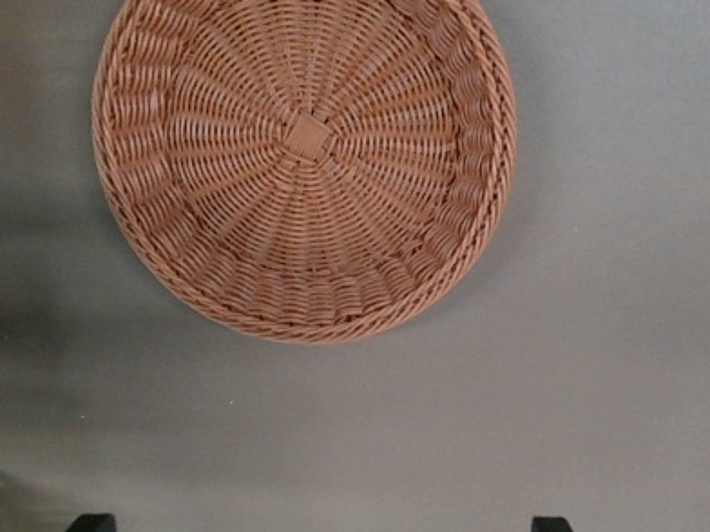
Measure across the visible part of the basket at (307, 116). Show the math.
True span ≈ 29.1 cm
Edge pixels: (93, 125), (515, 125)
Apparent span = 515 - 93 = 422 px
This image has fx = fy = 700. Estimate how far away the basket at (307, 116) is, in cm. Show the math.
Depth = focal length · true span / apparent span = 700 · 29.1 / 422 = 48.3 cm
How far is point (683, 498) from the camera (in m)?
0.614
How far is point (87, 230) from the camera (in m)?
0.563
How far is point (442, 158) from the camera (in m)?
0.520
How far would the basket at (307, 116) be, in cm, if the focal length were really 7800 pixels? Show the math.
Depth = focal length · true span / apparent span = 7800 · 29.1 / 422 = 537.9 cm
